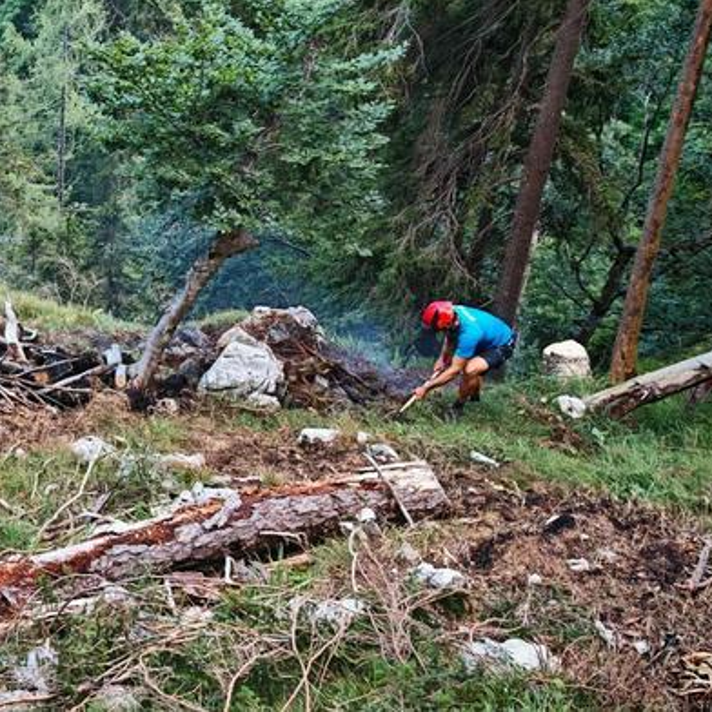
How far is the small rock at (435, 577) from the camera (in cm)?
467.6
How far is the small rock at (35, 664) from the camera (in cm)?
393.6
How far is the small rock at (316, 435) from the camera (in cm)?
719.1
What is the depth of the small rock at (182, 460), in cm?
657.8
